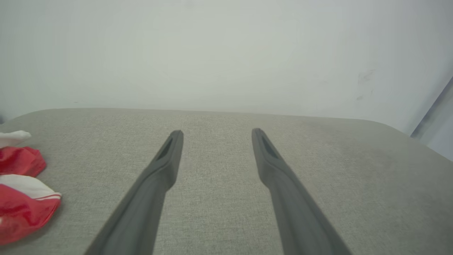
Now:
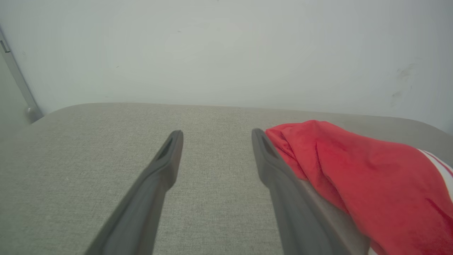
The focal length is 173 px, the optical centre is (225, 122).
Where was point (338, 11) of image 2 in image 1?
[304, 22]
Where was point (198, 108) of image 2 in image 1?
[170, 112]
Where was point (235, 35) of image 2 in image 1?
[208, 41]
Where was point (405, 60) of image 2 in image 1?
[365, 67]
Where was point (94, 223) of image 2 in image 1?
[52, 231]
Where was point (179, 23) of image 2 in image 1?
[152, 28]
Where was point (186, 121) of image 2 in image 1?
[157, 125]
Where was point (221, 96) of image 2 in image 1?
[196, 100]
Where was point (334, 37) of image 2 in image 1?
[301, 45]
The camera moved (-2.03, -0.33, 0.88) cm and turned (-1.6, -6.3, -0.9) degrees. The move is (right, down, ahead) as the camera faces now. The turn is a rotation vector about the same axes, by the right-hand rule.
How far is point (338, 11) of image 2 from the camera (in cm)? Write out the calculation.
Same point in image 1: (304, 22)
Lens distortion: too large to triangulate
Depth ≈ 51.6 cm
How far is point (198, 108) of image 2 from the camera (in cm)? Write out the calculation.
Same point in image 1: (170, 112)
Lens distortion: small
Corrected for the turn = (170, 112) rotated by (1.6, 6.3, 0.9) degrees = (190, 107)
Disparity in x = 190 - 198 = -8 px, too small to triangulate
Depth ≈ 43.9 cm
